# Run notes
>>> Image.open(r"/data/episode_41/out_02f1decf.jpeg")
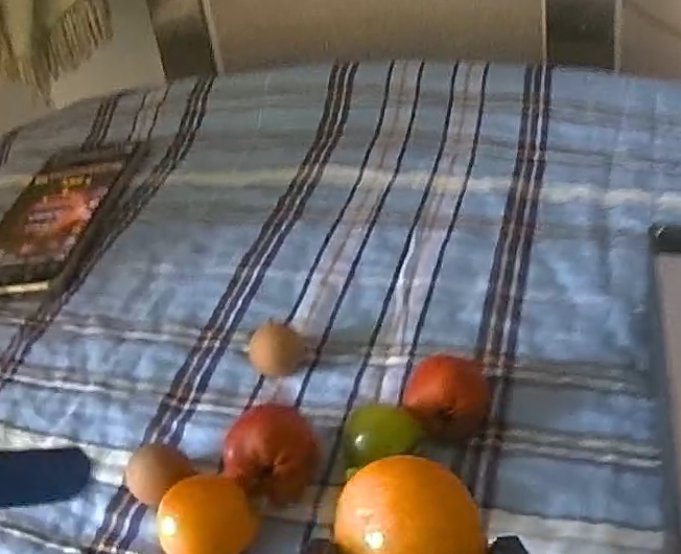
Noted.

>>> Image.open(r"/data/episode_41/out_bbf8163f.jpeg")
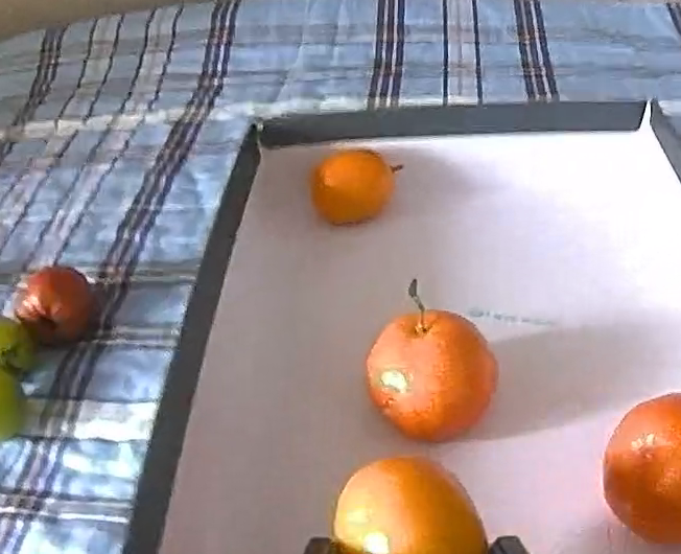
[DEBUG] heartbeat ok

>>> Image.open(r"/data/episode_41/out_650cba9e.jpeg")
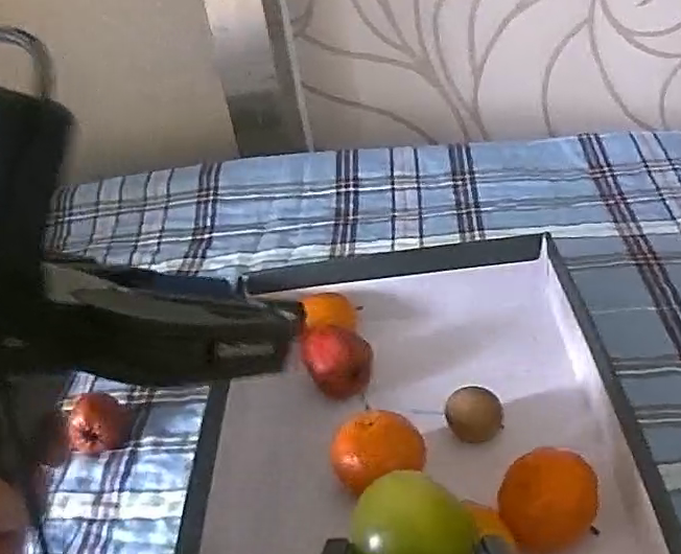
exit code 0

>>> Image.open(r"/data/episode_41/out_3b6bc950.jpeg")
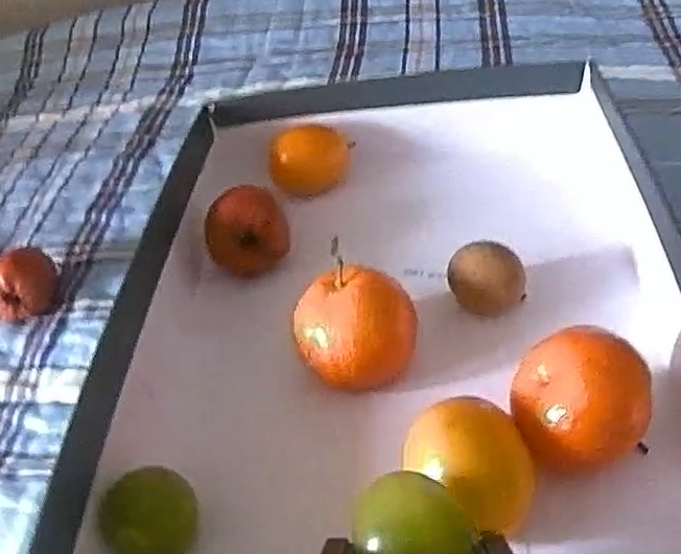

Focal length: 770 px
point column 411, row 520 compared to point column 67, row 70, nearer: Point column 411, row 520
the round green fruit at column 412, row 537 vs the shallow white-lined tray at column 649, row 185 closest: The round green fruit
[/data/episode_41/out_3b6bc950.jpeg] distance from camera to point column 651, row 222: 24.7 cm
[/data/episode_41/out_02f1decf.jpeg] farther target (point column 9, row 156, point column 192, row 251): Point column 9, row 156
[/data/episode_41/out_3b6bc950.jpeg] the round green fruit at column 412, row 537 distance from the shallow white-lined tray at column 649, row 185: 17.5 cm
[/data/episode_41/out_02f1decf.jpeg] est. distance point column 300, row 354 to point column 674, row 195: 22.8 cm
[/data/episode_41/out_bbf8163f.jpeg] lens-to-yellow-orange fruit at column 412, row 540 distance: 12.9 cm
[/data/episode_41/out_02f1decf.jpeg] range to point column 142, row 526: 27.6 cm
